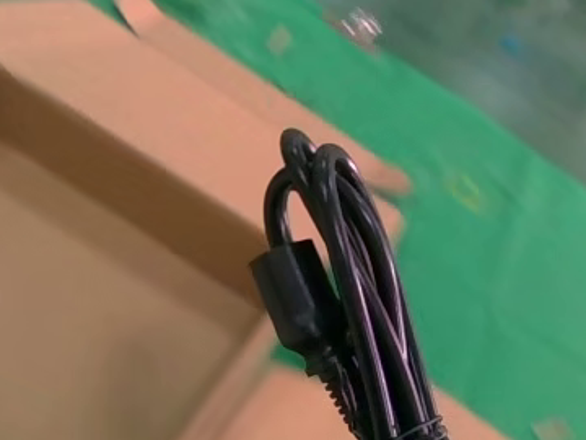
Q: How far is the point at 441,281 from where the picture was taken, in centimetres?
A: Around 51.5 cm.
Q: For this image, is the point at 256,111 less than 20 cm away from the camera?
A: No
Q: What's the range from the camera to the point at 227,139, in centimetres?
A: Approximately 49.9 cm.
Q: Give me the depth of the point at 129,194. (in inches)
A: About 16.7 in from the camera.
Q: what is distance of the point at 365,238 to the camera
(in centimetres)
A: Estimated at 14.0 cm.
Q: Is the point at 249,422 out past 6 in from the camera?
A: Yes
